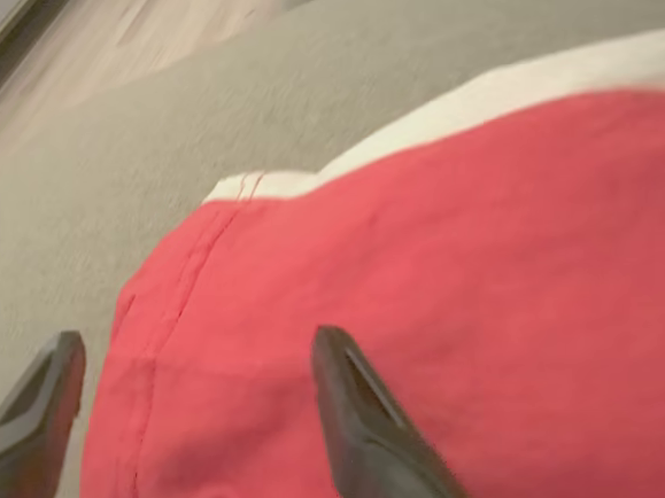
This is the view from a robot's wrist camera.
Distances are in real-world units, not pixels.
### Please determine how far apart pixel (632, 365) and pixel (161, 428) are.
approximately 0.087 metres

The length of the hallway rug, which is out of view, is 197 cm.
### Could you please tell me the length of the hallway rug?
The hallway rug is 197 cm long.

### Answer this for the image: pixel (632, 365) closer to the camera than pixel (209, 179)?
yes

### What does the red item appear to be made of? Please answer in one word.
Fabric

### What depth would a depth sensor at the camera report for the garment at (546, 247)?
approximately 0.114 metres

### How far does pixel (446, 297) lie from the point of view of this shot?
approximately 0.116 metres

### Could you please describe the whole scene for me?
A piece of red cloth with a white strip along its far edge and visible stitching near one side lies on a plain grayish-beige surface. Two dark gripper fingers reach in from the bottom of the view. A lighter, streaky area that is out of focus can be seen in the top left corner.

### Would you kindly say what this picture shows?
The picture shows a close view of red cloth with a white edge on a grayish-beige surface, with two dark gripper fingers in front.

